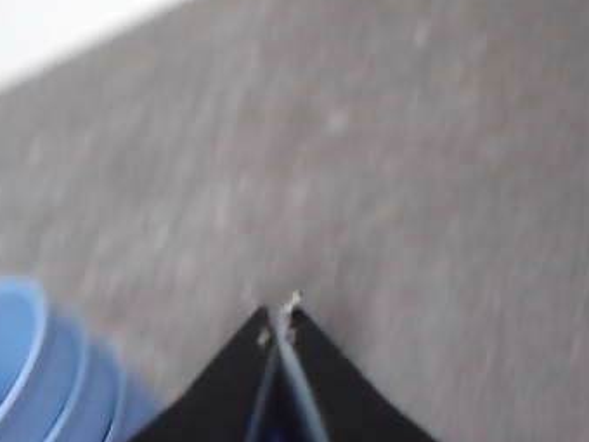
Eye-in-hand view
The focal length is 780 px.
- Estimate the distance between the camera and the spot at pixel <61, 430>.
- roughly 24.6 cm
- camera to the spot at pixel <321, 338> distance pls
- roughly 11.8 cm
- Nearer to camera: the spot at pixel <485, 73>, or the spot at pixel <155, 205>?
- the spot at pixel <485, 73>
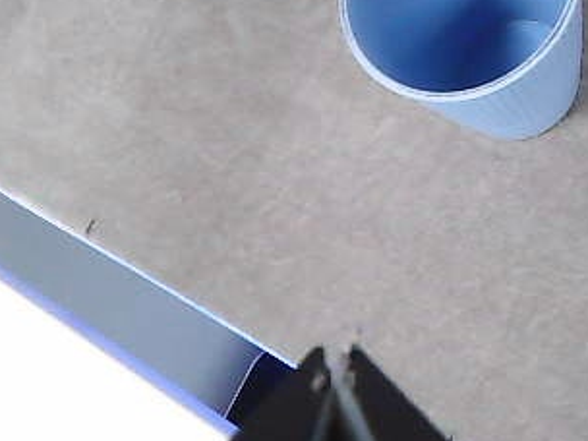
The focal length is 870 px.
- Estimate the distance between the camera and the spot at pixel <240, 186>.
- roughly 43.5 cm
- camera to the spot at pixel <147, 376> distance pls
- roughly 44.4 cm
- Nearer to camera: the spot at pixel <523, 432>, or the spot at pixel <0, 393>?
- the spot at pixel <523, 432>
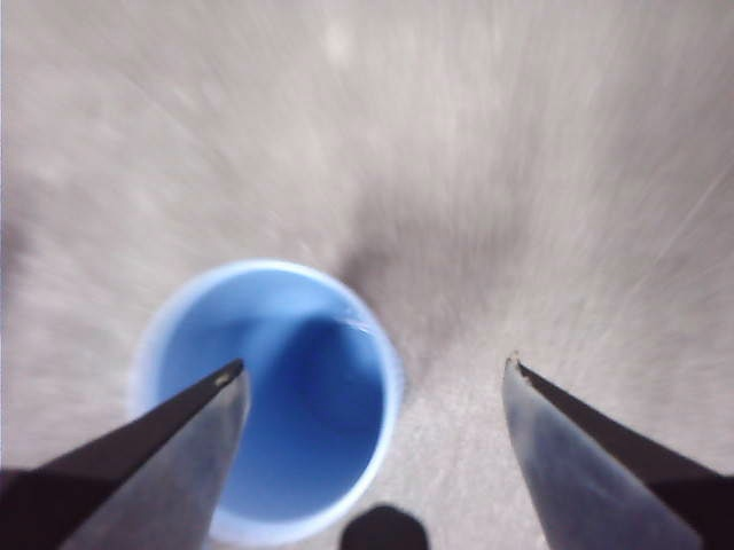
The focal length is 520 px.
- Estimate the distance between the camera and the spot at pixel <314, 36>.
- roughly 28.7 cm
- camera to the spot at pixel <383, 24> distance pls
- roughly 27.9 cm
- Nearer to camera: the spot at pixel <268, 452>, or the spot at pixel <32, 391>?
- the spot at pixel <268, 452>
